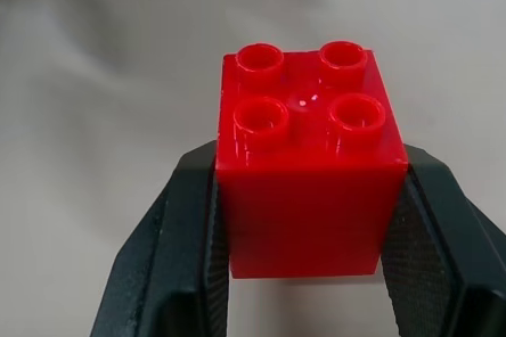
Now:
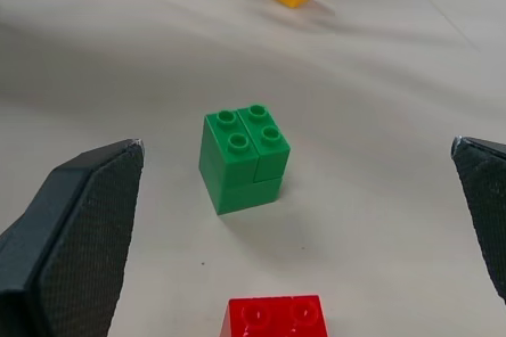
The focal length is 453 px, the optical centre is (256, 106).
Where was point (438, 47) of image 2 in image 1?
out of view
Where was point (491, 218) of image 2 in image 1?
on the gripper
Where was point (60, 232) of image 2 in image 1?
on the gripper
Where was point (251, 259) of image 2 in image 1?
hidden
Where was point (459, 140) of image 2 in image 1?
on the gripper
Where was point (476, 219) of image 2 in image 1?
on the gripper
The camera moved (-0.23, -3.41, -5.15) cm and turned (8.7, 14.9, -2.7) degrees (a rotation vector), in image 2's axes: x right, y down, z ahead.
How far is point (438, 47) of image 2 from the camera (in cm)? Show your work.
Match in image 1: out of view, so can't triangulate
Depth ~ 36.4 cm
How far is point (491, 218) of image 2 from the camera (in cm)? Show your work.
Match in image 1: it moves with the camera, so can't triangulate
Depth ~ 8.8 cm
